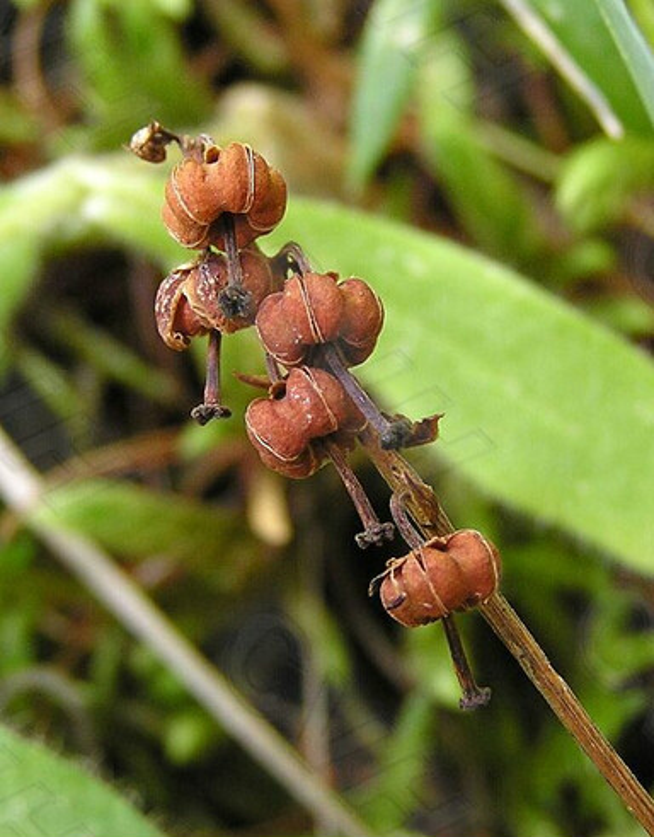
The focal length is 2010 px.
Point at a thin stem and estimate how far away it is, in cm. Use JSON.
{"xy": [360, 502], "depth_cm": 8.6}
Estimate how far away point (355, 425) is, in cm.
8.7
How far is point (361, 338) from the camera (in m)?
0.086
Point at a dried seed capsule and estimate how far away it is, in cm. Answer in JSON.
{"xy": [440, 578], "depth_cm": 8.4}
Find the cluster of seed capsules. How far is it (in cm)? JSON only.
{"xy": [297, 355], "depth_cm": 8.6}
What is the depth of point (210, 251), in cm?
8.8
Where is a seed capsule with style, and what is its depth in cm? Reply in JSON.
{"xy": [321, 319], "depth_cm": 8.5}
